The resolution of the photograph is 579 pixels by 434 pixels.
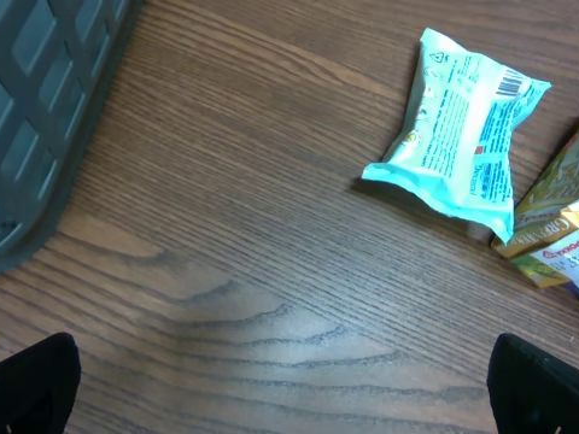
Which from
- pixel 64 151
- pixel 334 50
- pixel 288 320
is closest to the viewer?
pixel 64 151

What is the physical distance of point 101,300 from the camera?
19.6 centimetres

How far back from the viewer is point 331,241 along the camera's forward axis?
22.2 cm

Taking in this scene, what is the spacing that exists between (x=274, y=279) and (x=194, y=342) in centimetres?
5.2

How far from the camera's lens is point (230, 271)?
20.9cm

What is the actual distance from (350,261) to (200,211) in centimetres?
8.8

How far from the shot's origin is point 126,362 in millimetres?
188

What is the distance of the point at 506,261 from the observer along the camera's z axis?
0.757 ft

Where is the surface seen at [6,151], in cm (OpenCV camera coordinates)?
(-9.8, -2.3, 13.2)

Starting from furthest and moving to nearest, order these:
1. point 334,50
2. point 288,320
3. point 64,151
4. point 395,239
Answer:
point 334,50 → point 395,239 → point 288,320 → point 64,151

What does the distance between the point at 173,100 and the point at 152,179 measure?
0.05m

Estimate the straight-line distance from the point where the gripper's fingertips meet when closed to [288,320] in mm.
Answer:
111

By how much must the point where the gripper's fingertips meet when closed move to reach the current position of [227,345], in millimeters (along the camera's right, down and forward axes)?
(-28, 31, 101)

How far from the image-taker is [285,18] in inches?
10.79

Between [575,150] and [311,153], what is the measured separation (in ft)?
0.53

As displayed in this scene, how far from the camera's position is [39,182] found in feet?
0.53

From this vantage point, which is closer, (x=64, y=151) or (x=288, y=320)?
(x=64, y=151)

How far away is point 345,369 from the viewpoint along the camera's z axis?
19.9 centimetres

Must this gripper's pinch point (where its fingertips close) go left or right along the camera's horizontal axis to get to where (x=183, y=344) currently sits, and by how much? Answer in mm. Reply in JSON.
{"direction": "left", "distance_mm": 49}

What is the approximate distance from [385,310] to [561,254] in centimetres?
9.0

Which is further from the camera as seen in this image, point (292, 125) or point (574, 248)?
point (292, 125)

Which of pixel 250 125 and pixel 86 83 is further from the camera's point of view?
pixel 250 125

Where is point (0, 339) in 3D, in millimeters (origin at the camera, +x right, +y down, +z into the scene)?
(-140, 59, 184)

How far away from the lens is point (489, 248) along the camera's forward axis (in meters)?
0.23

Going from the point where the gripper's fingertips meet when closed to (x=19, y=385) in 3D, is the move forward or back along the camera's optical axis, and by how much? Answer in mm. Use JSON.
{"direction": "back", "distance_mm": 22}

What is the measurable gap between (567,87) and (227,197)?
0.26m

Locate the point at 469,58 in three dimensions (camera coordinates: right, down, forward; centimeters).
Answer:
(11.4, -10.1, 25.0)
